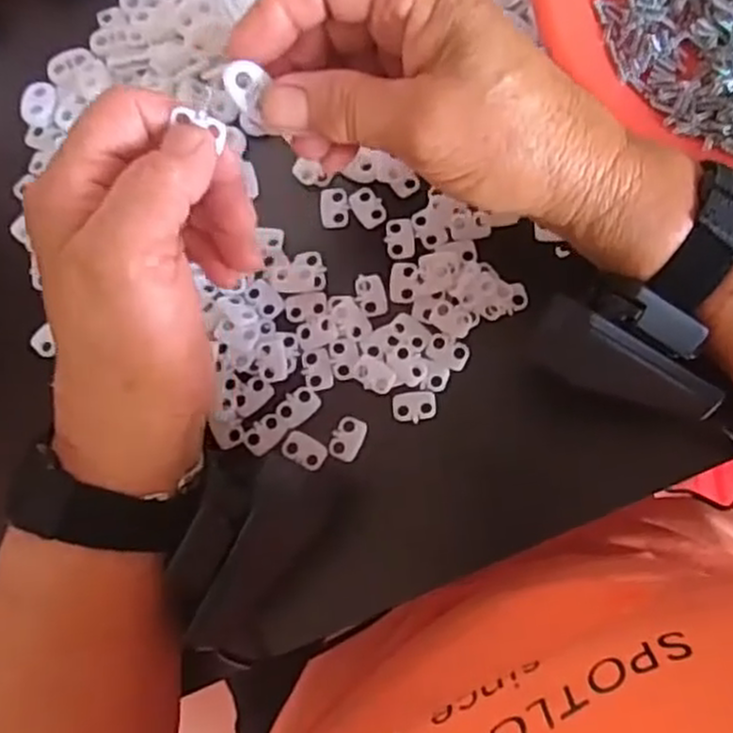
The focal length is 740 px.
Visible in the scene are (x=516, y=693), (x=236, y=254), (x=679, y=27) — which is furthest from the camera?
(x=679, y=27)

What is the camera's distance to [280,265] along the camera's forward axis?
1.133 feet

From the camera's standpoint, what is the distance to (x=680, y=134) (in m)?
0.321

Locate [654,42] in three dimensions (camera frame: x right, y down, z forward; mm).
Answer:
(135, -152, 329)

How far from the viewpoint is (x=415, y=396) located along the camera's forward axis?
326 millimetres

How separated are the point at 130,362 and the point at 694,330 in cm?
19.0

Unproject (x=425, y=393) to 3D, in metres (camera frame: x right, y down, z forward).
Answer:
(0.027, 0.012, 0.326)

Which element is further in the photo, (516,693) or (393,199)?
(393,199)

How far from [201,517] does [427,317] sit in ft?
0.424

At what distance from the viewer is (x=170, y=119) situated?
262 mm

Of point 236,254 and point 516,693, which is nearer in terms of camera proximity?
point 516,693

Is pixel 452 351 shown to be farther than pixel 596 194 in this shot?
Yes

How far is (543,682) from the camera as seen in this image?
0.228 m

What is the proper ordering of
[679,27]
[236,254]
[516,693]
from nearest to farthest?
1. [516,693]
2. [236,254]
3. [679,27]

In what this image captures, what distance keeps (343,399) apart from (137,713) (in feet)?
0.459

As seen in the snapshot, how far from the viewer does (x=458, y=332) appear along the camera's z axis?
1.076 feet

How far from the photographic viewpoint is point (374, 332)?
13.15 inches

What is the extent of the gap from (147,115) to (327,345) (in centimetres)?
12.0

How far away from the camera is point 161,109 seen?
0.261 meters

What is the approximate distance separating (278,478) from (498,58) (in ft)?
0.536

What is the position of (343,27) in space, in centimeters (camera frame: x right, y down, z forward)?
(-0.7, -12.0, 26.6)

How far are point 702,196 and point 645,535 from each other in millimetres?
199

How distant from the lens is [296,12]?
0.252 meters
